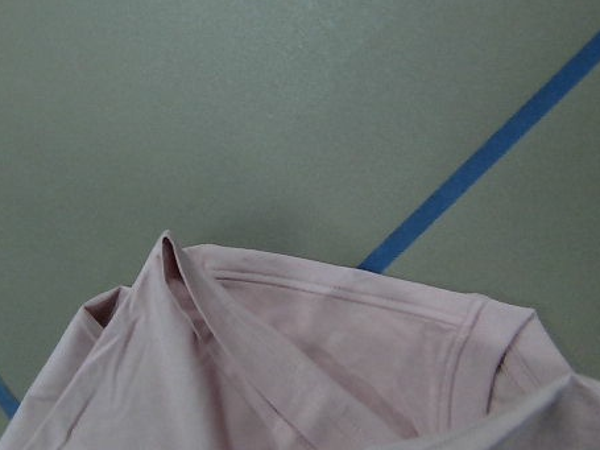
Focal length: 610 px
depth of pixel x=169, y=275
No need to be exact. Don't use digits.
Three hundred four millimetres.

Need depth of pixel x=107, y=151 from the camera. No need to be exact. Don't use digits.
Three hundred twenty-four millimetres.

Please estimate how far pixel x=152, y=15 lies from pixel x=54, y=17. No need to be exact. Don't use digits.
Sixty-one millimetres.

Report the point-to-point distance between pixel x=169, y=275 and pixel x=107, y=151. No need to be exact. Don't use digits.
Seventy-eight millimetres.

For this image, is pixel x=54, y=17 less than 700 millimetres away from the camera? (Y/N)
Y.

What depth does the camera see pixel x=297, y=232 at? No need to be exact. Don't use digits.
Three hundred millimetres.

